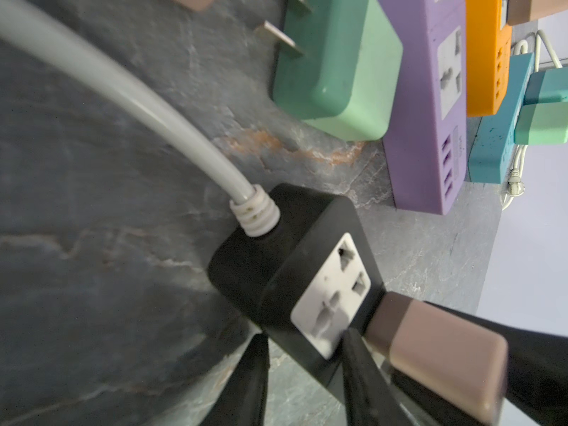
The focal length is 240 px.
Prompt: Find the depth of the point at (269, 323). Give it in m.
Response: 0.068 meters

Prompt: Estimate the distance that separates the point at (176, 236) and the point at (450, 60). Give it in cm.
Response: 14.9 centimeters

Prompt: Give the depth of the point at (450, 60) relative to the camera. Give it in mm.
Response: 117 millimeters

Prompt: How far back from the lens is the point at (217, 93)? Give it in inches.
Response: 3.1 inches

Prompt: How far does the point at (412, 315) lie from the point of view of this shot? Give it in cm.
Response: 9.6 centimeters

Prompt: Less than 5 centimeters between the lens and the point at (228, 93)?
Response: nope

